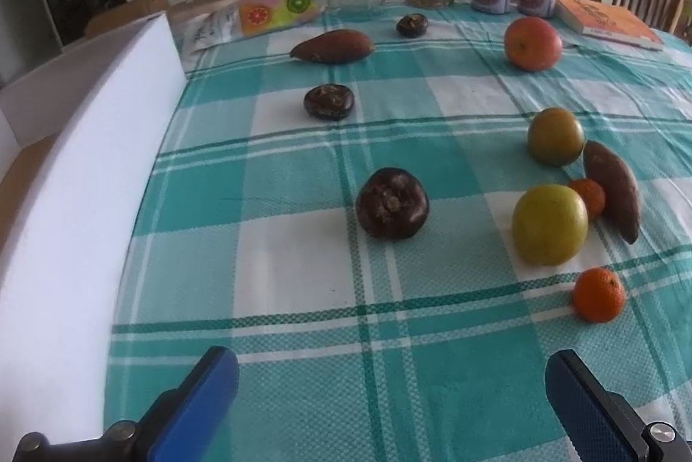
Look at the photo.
Which way, right or left in the image, would the yellow fruit near [551, 212] be shoved if the dark chestnut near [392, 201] were pushed straight into it?
1: left 2: right
Answer:
2: right
With x increasing toward the image's left edge, which of the sweet potato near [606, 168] or the dark chestnut has the larger x?
1: the dark chestnut 2: the sweet potato
Answer:
1: the dark chestnut
